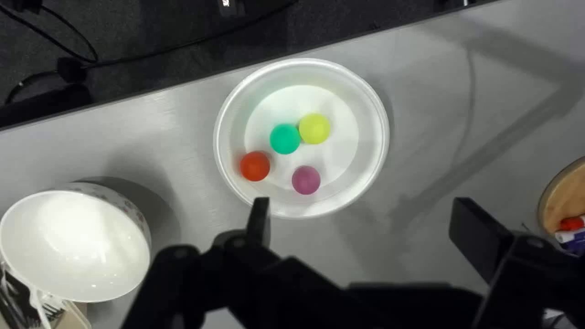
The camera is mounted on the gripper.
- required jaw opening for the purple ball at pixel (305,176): 0.04 m
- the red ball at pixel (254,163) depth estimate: 0.43 m
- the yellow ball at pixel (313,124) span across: 0.04 m
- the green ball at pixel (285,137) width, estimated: 0.04 m
